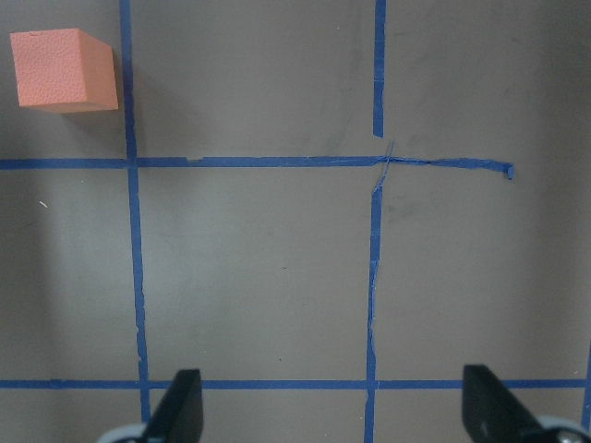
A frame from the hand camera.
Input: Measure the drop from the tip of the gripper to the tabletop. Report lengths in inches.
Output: 11 inches
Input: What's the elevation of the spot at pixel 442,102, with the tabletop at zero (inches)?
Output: 0 inches
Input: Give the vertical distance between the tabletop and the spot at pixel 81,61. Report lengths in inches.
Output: 2 inches
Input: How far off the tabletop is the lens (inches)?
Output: 17 inches
